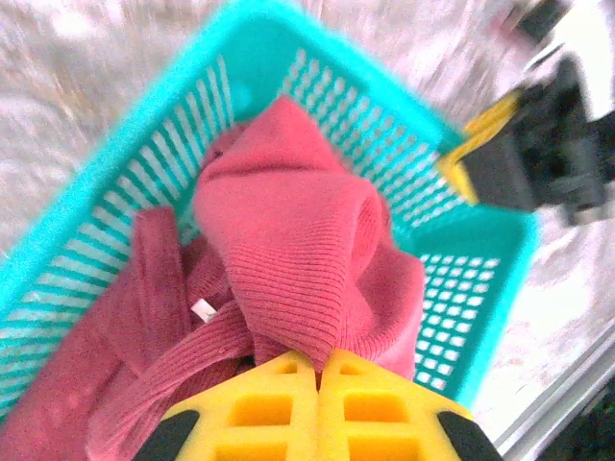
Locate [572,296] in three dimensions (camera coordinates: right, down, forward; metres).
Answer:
(0.294, 0.074, 0.422)

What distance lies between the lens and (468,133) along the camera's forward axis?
0.259m

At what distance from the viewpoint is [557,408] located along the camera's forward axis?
392mm

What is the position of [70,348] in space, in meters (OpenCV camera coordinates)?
(-0.161, 0.078, 0.249)

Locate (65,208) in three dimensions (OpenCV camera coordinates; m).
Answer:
(-0.121, -0.011, 0.183)

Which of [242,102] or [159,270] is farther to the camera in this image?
[242,102]

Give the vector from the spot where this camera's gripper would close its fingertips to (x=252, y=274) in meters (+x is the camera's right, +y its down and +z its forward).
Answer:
(-0.018, -0.023, 0.012)

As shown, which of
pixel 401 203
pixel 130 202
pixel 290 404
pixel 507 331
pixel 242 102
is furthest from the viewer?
pixel 507 331

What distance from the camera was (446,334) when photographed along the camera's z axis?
28.1cm

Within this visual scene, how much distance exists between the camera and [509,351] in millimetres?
383

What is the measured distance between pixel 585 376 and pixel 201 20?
0.536 metres

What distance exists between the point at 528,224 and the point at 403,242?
11.2 centimetres

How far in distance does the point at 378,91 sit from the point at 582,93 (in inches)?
4.44

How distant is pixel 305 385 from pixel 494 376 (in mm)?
371

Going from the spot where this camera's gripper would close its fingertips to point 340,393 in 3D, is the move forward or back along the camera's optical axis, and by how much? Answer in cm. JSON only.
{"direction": "back", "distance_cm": 2.3}

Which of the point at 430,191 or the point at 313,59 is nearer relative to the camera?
the point at 313,59

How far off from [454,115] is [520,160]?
0.212 m

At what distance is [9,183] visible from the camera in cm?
27.0

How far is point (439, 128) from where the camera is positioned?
256 mm

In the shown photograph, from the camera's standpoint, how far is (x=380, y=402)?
0.234 feet

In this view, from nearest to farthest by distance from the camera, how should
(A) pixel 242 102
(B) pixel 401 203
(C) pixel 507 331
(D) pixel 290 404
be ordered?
(D) pixel 290 404, (A) pixel 242 102, (B) pixel 401 203, (C) pixel 507 331

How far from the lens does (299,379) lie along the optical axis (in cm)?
7.4

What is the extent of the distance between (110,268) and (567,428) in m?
0.467

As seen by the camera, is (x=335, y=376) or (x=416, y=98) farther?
(x=416, y=98)

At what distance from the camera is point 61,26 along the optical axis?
0.974ft

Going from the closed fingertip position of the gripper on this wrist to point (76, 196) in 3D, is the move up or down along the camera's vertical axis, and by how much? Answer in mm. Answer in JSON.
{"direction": "up", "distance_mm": 52}

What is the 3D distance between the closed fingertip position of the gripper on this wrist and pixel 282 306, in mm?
18
